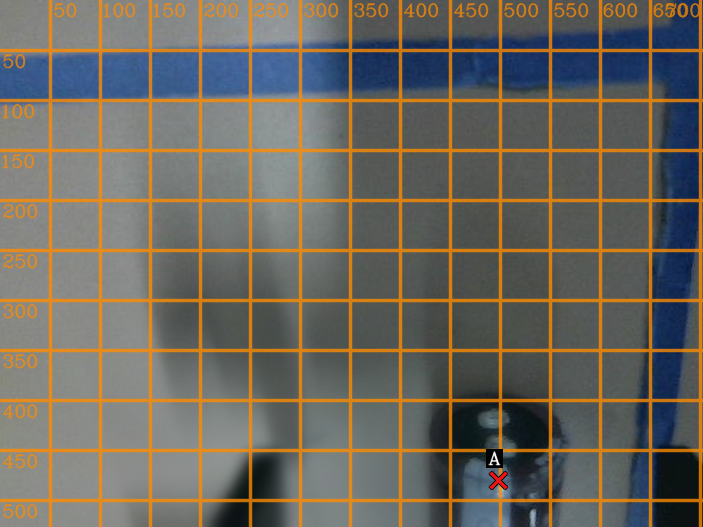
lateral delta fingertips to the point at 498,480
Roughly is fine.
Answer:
4 millimetres to the right.
